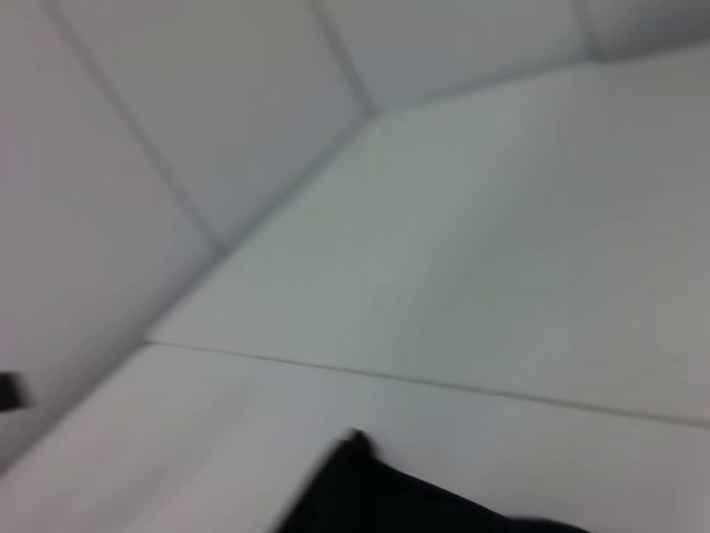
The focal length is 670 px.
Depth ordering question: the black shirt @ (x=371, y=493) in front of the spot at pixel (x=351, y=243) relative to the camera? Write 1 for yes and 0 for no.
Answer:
1
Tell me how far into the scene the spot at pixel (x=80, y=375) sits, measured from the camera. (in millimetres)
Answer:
~861mm
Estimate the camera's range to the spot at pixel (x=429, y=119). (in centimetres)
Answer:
~108.8cm
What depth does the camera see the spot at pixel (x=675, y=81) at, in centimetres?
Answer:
~79.1cm
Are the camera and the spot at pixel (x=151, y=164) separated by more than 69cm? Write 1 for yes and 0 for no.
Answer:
1
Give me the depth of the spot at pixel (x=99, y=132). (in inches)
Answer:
~34.0in
